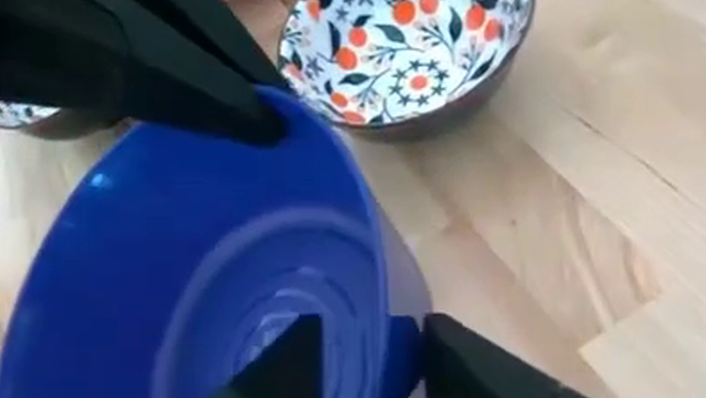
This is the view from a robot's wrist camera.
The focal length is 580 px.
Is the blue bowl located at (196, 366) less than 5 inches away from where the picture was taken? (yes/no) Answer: no
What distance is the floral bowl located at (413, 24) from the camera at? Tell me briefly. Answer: Maybe 12.8 inches.
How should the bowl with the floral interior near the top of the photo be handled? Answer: It should be gripped gently by the rim and set down softly, as it may be breakable.
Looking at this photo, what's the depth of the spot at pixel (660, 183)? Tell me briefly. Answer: Somewhere near 10.2 inches.
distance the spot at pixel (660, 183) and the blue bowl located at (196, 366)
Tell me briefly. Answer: ~8.3 inches
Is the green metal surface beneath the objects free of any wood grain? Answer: The surface is not green metal; it is light-coloured wood with visible grain.
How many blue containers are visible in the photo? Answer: There is one blue container visible.
